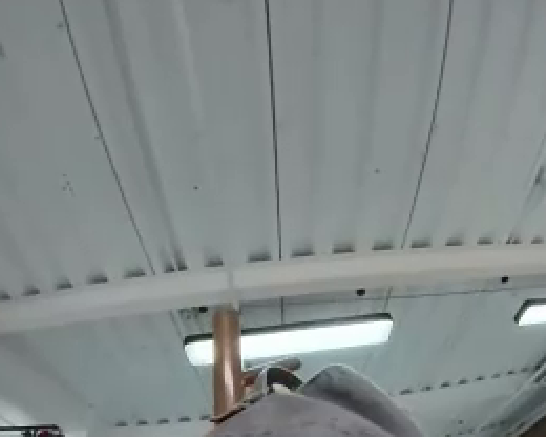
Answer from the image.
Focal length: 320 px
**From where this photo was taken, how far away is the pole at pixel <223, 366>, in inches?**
~11.4 in

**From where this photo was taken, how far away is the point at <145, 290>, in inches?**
~65.0 in

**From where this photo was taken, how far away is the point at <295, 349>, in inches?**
~64.7 in

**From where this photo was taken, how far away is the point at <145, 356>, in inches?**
~83.8 in

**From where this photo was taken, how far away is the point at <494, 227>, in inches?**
~72.4 in

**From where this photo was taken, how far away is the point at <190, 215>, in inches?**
~63.3 in

